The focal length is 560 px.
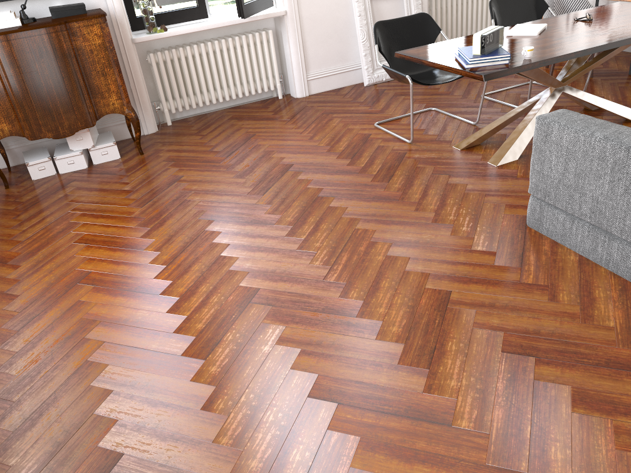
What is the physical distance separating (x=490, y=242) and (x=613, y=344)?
936 millimetres

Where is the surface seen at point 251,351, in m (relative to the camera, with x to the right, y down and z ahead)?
(-0.29, 0.52, 2.52)

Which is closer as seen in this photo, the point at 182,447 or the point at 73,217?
the point at 182,447

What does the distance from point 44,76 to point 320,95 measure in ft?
9.12

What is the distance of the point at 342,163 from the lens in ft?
14.3

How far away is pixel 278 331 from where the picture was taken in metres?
2.62

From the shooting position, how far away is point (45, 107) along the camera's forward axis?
179 inches

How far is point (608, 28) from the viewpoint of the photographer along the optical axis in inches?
155

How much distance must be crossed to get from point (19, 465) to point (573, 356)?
2223mm

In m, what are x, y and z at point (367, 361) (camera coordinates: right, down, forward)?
(0.22, 0.54, 2.37)

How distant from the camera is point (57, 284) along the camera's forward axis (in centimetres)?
326

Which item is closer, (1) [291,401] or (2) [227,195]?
(1) [291,401]

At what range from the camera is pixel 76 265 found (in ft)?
11.2

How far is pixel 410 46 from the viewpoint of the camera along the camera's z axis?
15.6ft

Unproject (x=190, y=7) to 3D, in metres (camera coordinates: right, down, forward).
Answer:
(-1.25, -2.28, 5.60)

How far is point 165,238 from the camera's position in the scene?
3.60 meters

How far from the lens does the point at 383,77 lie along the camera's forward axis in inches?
246

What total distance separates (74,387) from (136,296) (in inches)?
27.1

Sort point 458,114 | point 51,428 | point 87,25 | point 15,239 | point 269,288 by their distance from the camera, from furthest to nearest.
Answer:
point 458,114 → point 87,25 → point 15,239 → point 269,288 → point 51,428

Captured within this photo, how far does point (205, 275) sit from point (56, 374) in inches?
36.2

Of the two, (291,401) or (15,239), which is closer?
(291,401)

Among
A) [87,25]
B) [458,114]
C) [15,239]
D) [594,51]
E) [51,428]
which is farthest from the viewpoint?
[458,114]

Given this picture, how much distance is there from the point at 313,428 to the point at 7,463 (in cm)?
118
